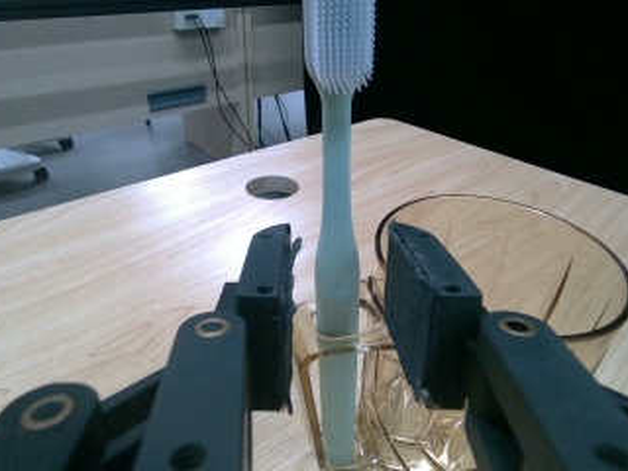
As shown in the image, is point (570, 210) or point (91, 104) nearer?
point (570, 210)

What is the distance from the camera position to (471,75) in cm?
125.1

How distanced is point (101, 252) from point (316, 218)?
166mm

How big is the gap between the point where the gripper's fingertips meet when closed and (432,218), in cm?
7.2

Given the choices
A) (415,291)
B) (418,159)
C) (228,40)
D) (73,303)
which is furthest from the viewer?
(228,40)

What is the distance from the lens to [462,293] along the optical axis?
0.08 metres

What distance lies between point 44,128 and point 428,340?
1.47 meters

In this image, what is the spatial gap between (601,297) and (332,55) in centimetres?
11.6

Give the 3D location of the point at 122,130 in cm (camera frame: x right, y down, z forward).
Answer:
(-101.8, -55.9, 221.9)

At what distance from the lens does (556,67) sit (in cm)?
105.2

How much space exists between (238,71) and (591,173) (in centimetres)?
116.7

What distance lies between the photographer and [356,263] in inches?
3.81

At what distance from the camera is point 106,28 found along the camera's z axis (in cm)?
122.1

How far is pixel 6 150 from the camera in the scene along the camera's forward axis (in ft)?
5.52

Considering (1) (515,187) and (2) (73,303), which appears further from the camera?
(1) (515,187)

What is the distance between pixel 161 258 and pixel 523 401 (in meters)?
0.28

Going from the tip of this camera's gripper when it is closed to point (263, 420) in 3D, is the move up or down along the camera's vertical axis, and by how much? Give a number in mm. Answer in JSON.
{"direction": "down", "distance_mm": 78}

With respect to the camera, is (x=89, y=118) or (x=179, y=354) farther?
(x=89, y=118)

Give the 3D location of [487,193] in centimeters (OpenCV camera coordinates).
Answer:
(15.9, -3.9, 39.8)

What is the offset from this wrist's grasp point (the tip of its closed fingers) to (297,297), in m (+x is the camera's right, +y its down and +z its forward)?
(-0.016, 0.031, 0.153)

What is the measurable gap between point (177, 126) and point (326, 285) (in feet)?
7.83

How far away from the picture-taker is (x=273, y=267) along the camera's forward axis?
0.275ft

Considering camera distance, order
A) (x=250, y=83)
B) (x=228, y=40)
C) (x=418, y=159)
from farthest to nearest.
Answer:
1. (x=250, y=83)
2. (x=228, y=40)
3. (x=418, y=159)

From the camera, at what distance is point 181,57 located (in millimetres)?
1400

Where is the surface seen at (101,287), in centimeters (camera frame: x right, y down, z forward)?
(-13.8, 3.4, 26.9)

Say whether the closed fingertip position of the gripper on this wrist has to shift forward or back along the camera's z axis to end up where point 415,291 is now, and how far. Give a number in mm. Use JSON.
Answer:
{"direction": "back", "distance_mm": 29}

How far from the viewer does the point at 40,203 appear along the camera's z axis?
5.128 feet
